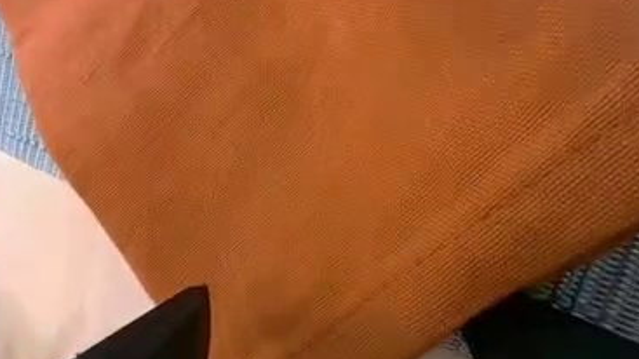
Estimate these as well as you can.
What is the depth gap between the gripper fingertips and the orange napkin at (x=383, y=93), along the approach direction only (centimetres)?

roughly 0.8cm

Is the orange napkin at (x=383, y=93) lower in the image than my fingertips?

no

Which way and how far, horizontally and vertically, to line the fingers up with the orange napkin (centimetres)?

right: 0.7cm, then up: 4.0cm

